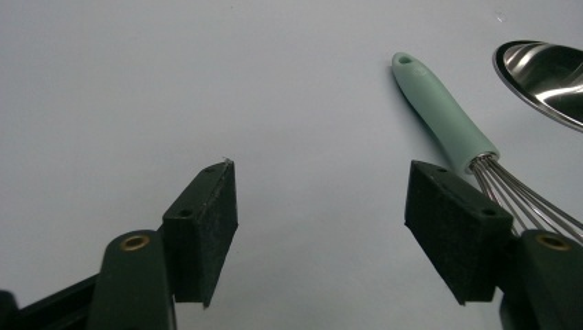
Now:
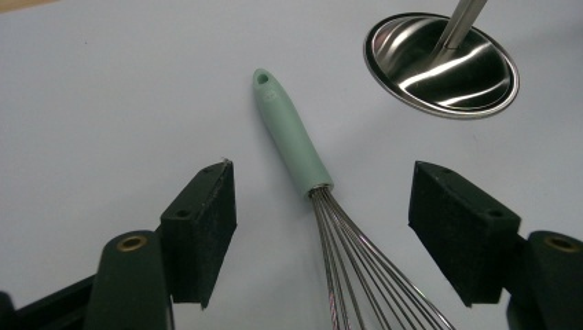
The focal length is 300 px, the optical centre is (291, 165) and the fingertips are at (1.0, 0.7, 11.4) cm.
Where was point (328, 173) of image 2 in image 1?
[492, 144]
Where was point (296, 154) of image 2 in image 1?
[452, 124]
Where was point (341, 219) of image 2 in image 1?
[514, 186]
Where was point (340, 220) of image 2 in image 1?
[512, 188]
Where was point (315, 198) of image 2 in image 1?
[478, 167]
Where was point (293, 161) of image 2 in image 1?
[448, 130]
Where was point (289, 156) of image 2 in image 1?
[442, 125]
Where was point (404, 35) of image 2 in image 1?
[533, 52]
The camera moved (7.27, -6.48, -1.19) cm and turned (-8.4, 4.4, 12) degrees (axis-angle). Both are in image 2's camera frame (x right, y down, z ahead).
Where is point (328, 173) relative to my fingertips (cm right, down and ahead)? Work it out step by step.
Same point in image 1: (492, 144)
Lens distortion: small
Without the rotation = (492, 144) rotated by (8.4, -4.4, -12) degrees = (453, 63)
Disparity in x = 453 - 328 = 125 px
Pixels from centre = 453 - 291 = 162 px
Depth = (focal length * move right - pixels from centre * move ahead) / disparity = (300 * 7.27 - 162 * (-1.19)) / 125 = (2181 - (-192.78)) / 125 = 2373.78 / 125 = 19.0 cm
Right of the camera = (x - centre x) * depth / focal length = (328 - 291) * 19.0 / 300 = 2.3 cm
Down from the camera = (y - centre y) * depth / focal length = (173 - 165) * 19.0 / 300 = 0.5 cm
From the fingertips = (right, down, depth) - fingertips = (2.3, 0.5, 19.0) - (1.0, 0.7, 11.4) = (1.3, -0.2, 7.6) cm
Would the fingertips close on that exact spot? no
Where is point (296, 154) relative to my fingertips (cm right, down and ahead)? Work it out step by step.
Same point in image 1: (452, 124)
Lens distortion: small
Without the rotation = (452, 124) rotated by (8.4, -4.4, -12) degrees = (413, 50)
Disparity in x = 413 - 296 = 117 px
Pixels from centre = 413 - 291 = 122 px
Depth = (focal length * move right - pixels from centre * move ahead) / disparity = (300 * 7.27 - 122 * (-1.19)) / 117 = (2181 - (-145.18)) / 117 = 2326.18 / 117 = 19.9 cm
Right of the camera = (x - centre x) * depth / focal length = (296 - 291) * 19.9 / 300 = 0.3 cm
Down from the camera = (y - centre y) * depth / focal length = (154 - 165) * 19.9 / 300 = -0.7 cm
From the fingertips = (right, down, depth) - fingertips = (0.3, -0.7, 19.9) - (1.0, 0.7, 11.4) = (-0.7, -1.4, 8.5) cm
Would the fingertips close on that exact spot? no
